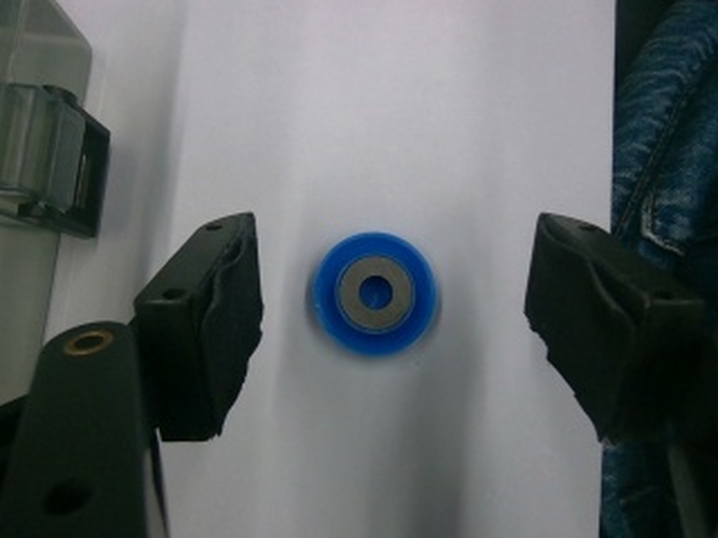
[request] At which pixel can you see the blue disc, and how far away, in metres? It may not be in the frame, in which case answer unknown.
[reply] (375, 294), 0.118 m
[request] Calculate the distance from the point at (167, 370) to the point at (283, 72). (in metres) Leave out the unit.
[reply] 0.089
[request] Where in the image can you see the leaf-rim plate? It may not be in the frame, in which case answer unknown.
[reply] unknown
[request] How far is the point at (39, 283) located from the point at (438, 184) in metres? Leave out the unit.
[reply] 0.099
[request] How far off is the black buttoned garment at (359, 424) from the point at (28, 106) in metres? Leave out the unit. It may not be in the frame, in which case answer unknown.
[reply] unknown
